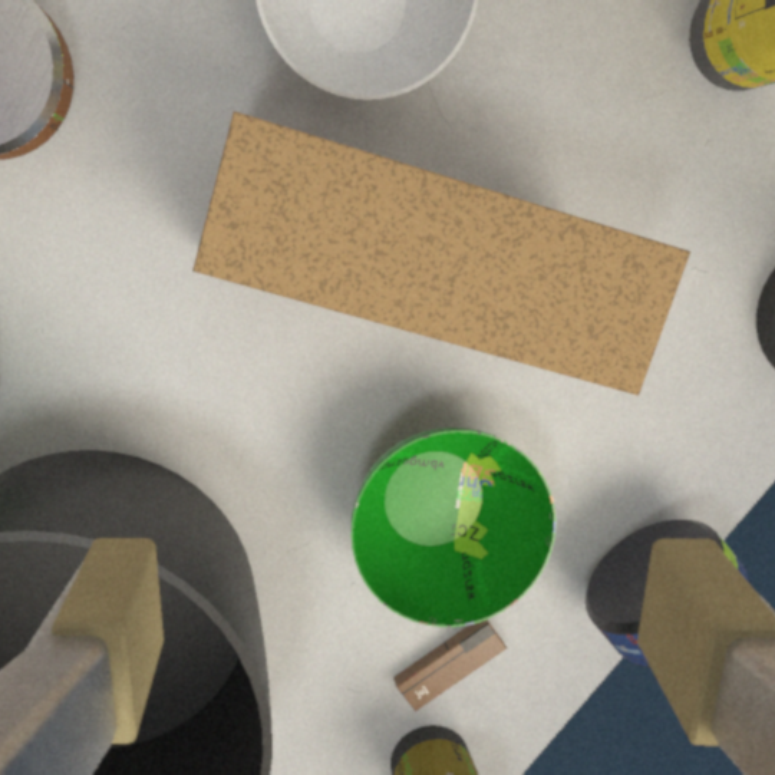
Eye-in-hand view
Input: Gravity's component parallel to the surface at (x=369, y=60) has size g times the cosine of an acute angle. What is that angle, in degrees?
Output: 47
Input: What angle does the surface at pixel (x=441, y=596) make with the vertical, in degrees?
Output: 24
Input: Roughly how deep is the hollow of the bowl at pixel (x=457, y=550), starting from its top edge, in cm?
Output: 5.1
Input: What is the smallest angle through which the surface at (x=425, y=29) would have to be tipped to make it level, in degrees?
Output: 48
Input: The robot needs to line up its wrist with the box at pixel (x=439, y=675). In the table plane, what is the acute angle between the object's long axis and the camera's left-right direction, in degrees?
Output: 35
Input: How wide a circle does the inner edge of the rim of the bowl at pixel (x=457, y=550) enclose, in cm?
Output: 10.8
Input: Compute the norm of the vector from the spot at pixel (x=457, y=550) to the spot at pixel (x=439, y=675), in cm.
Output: 8.1
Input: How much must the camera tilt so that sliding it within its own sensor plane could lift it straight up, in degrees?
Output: 75
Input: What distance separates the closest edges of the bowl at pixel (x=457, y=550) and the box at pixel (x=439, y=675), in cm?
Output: 4.2
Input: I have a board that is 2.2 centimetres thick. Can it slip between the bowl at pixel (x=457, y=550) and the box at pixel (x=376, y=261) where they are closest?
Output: Yes
